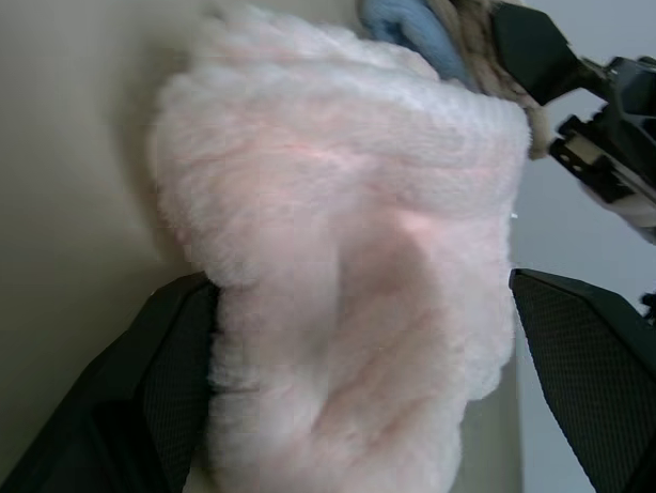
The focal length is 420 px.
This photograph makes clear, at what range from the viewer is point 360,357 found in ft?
0.340

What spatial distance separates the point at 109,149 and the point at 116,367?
1.60 inches

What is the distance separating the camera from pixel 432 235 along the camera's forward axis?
0.417 ft

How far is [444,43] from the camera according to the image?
0.244m

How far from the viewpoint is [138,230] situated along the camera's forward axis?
7.9cm

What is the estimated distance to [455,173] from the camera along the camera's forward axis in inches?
4.29

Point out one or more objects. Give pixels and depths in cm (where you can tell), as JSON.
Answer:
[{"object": "blue cloth", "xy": [408, 19], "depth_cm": 23.5}, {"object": "towel", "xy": [349, 257]}]

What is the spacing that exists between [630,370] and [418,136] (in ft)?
0.187

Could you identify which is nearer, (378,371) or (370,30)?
(378,371)

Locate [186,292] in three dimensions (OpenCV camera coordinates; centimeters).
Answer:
(-2.5, 0.8, 7.4)

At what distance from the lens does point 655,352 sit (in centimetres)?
6.5

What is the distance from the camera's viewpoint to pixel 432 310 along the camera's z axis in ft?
0.394

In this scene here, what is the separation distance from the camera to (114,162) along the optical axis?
78 mm

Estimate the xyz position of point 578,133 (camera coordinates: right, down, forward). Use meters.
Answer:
(0.119, -0.054, 0.199)

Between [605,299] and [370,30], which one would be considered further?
[370,30]

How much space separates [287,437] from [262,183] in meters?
0.050

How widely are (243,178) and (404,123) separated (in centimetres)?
3.5

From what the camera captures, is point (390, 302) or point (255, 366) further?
point (390, 302)
